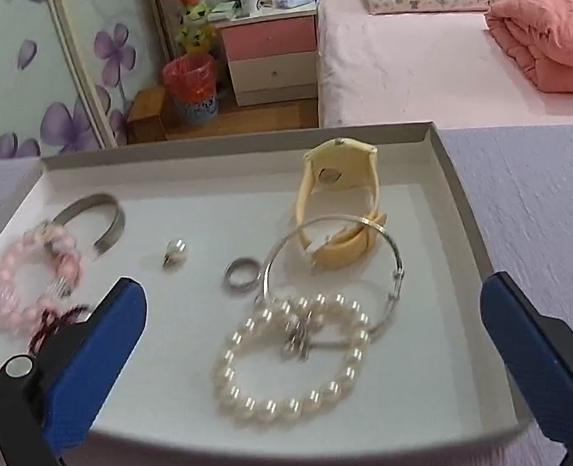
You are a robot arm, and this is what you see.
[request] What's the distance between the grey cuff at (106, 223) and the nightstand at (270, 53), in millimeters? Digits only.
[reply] 1670
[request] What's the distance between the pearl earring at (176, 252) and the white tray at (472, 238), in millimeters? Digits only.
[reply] 169
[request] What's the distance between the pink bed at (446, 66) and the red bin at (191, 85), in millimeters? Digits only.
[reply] 1164
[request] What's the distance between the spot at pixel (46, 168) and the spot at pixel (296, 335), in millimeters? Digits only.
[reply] 267
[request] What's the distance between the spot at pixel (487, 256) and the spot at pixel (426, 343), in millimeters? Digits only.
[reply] 50
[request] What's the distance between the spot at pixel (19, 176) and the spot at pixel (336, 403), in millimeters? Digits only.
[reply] 382
